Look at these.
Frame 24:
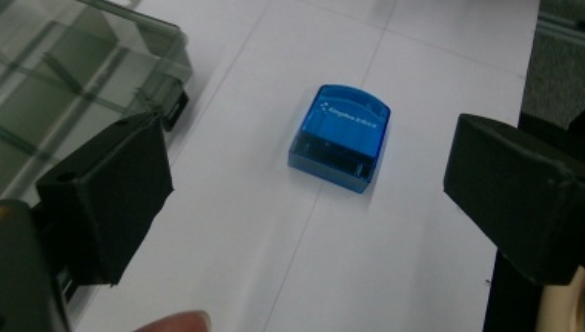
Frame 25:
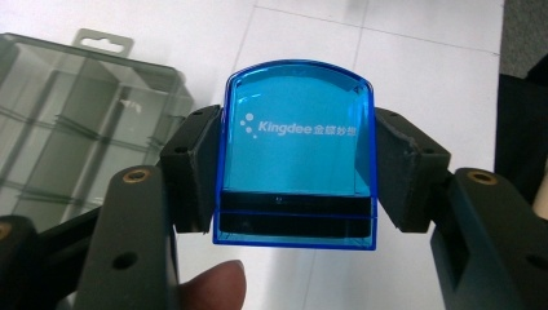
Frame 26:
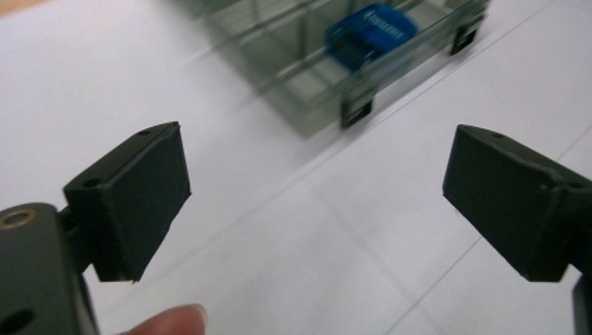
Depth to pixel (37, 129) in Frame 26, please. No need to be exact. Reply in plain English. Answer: The depth is 21 cm.
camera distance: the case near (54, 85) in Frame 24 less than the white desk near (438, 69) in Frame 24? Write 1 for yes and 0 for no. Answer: 1
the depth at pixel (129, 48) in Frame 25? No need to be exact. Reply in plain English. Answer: I'd estimate 19 cm.
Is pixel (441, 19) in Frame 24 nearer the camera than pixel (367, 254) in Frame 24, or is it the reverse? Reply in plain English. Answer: Pixel (367, 254) in Frame 24 is the nearer one.
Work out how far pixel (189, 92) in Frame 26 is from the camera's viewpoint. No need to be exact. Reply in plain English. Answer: Estimated at 23 cm.
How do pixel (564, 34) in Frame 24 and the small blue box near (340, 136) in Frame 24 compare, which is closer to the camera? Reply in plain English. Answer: The closer one is the small blue box near (340, 136) in Frame 24.
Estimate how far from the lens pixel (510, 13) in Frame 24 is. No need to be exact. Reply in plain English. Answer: Close to 27 cm.
